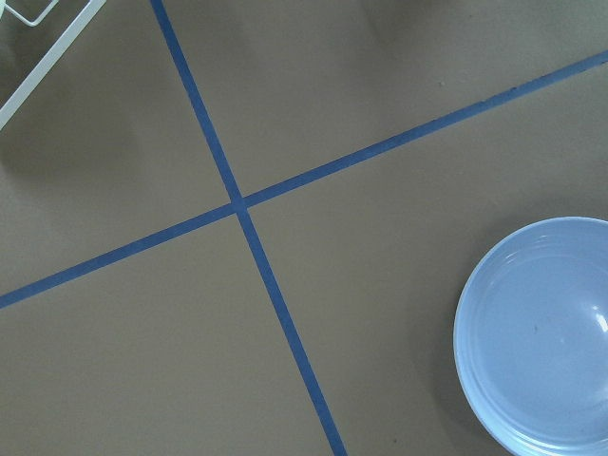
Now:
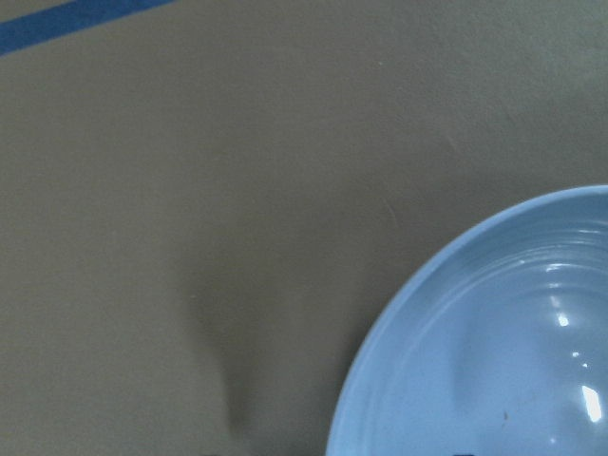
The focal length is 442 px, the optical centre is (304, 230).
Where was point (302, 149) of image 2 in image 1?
[430, 210]
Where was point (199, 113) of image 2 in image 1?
[388, 198]
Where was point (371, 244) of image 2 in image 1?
[464, 249]
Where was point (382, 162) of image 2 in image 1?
[465, 213]
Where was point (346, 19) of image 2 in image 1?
[444, 157]
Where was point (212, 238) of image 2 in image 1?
[395, 248]
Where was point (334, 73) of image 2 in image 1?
[441, 179]
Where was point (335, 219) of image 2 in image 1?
[447, 238]
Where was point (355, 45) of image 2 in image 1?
[449, 167]
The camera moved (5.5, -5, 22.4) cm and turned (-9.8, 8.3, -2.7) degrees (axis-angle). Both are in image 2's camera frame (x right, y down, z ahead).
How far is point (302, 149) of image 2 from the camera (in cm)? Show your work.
Same point in image 1: (430, 210)
Lens distortion: small
With the camera's turn undone = (430, 210) rotated by (9.8, -8.3, 2.7) degrees = (367, 139)
Parallax in x = 367 - 302 = 65 px
Pixels from centre = 367 - 304 = 63 px
Depth = (focal length × move right - pixels from centre × move ahead) / parallax = (442 × 5.5 - 63 × 22.4) / 65 = (2431 - 1411.2) / 65 = 1019.8 / 65 = 15.7 cm
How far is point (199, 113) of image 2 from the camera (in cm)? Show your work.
Same point in image 1: (388, 198)
Lens distortion: small
With the camera's turn undone = (388, 198) rotated by (9.8, -8.3, 2.7) degrees = (327, 124)
Parallax in x = 327 - 199 = 128 px
Pixels from centre = 327 - 304 = 23 px
Depth = (focal length × move right - pixels from centre × move ahead) / parallax = (442 × 5.5 - 23 × 22.4) / 128 = (2431 - 515.2) / 128 = 1915.8 / 128 = 15.0 cm
